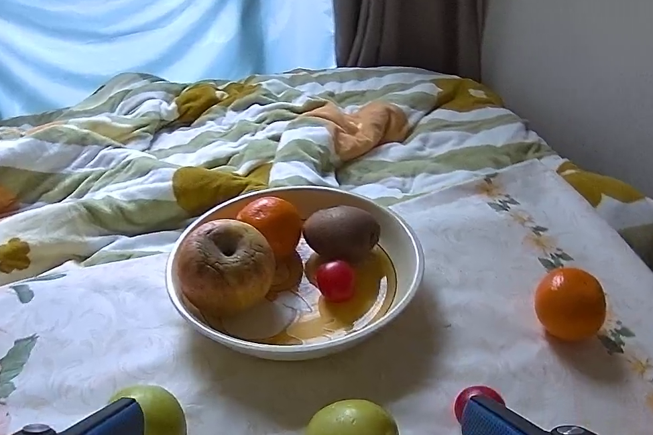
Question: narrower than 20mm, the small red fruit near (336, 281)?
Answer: no

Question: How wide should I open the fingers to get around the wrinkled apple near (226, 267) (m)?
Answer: 0.070m

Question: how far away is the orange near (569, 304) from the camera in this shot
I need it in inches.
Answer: 12.4in

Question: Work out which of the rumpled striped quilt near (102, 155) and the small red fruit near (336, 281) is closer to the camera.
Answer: the small red fruit

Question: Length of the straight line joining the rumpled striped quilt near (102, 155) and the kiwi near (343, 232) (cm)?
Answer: 70.6cm

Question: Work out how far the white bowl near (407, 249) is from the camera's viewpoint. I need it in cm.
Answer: 38.6cm

